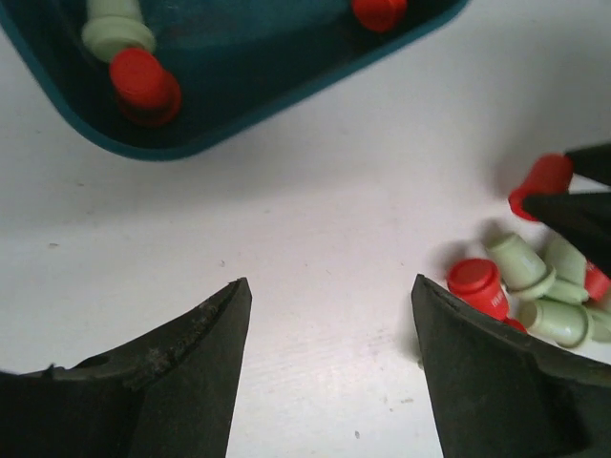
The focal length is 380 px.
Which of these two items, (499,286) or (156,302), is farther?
(499,286)

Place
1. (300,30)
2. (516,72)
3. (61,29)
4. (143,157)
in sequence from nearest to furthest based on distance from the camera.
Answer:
(143,157), (61,29), (300,30), (516,72)

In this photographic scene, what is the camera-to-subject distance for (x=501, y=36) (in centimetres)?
28.7

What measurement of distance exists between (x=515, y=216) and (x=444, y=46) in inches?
5.60

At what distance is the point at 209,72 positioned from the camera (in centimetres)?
23.9

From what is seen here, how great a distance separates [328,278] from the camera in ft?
0.87

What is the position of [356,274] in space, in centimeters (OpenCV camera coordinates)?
(3.6, 3.1, 26.8)

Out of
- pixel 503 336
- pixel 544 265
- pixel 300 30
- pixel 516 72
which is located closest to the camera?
pixel 503 336

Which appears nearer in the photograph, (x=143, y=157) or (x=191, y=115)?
(x=143, y=157)

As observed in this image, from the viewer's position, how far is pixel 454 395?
0.314 feet

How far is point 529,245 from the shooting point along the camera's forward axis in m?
0.28

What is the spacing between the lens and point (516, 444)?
68mm

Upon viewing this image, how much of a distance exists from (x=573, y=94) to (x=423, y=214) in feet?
0.55

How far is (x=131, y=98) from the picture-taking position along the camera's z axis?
0.20 m

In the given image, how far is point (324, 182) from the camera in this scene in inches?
10.27

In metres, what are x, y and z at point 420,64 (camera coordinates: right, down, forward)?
(0.084, -0.122, 0.273)

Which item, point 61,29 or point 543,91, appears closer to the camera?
point 61,29

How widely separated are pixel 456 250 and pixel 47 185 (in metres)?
0.28

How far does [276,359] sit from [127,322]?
0.10m

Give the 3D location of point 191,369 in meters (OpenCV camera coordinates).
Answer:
(-0.025, 0.030, 0.081)

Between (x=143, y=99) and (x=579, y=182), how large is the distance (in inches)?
12.58

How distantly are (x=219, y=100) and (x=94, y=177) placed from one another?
3.61 inches

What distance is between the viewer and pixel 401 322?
27.7 cm
